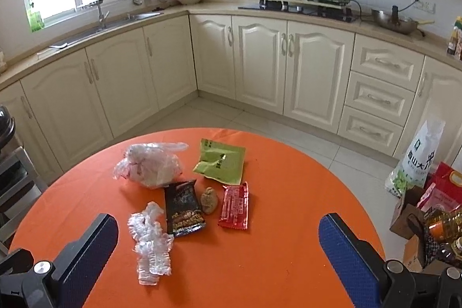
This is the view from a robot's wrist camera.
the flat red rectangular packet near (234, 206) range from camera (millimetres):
330
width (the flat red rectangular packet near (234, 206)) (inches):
1.5
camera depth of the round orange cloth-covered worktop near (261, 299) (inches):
8.9
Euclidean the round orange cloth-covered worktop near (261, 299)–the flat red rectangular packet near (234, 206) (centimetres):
13.7
